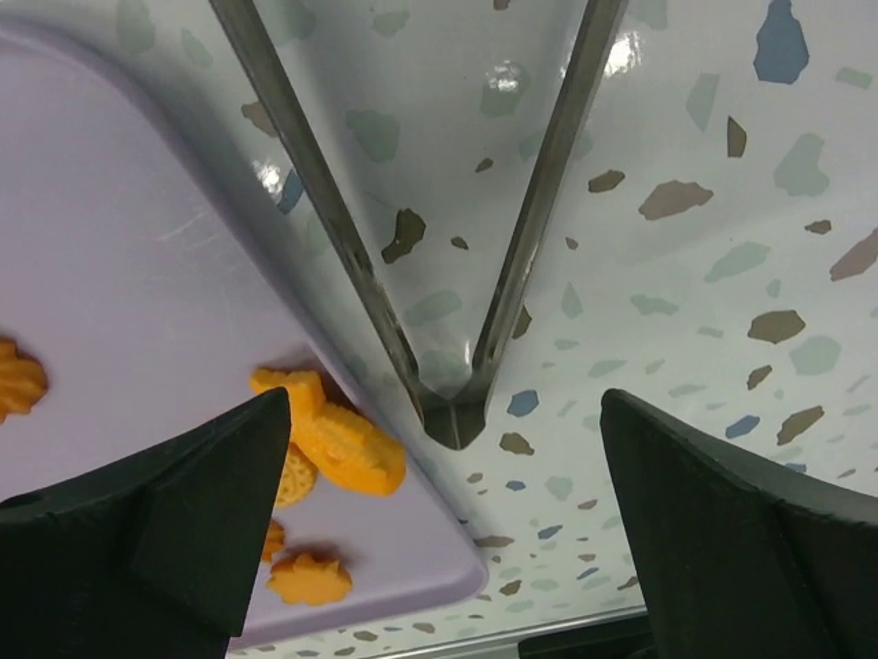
1. Is advancing the gripper 6.3 centimeters enough to take its fingertips past the purple tray at pixel (147,315)? Reply YES or NO.
YES
2. To be placed on the orange cookie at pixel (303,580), does the purple tray at pixel (147,315) have to go down or up in the frame?
down
3. Should the gripper translate right or left in the image frame to increase separation from the purple tray at pixel (147,315)?
right
4. Which horizontal way, in image terms, does the orange cookie need to be moved to align with the gripper?
right
